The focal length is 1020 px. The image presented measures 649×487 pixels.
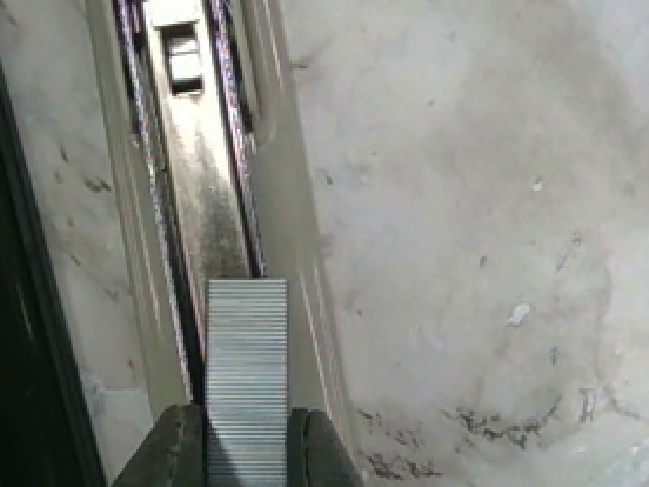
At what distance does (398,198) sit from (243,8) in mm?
43

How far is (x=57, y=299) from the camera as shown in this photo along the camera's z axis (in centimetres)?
18.5

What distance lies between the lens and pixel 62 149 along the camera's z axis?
0.605ft

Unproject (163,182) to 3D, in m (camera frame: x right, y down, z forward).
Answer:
(-0.025, -0.009, 0.160)

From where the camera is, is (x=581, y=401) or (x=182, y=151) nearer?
(x=182, y=151)

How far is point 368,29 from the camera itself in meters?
0.184

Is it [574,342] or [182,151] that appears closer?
[182,151]

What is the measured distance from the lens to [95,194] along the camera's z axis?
0.608 ft

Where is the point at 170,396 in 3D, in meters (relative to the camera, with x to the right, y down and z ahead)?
(-0.028, 0.027, 0.181)

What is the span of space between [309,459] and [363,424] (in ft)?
0.236

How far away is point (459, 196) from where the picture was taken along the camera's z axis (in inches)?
7.34

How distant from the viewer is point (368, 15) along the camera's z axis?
184mm

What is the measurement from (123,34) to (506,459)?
0.102 metres

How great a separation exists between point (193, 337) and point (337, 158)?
4.5 centimetres

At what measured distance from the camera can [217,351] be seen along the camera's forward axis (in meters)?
0.146

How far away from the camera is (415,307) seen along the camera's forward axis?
0.615 ft
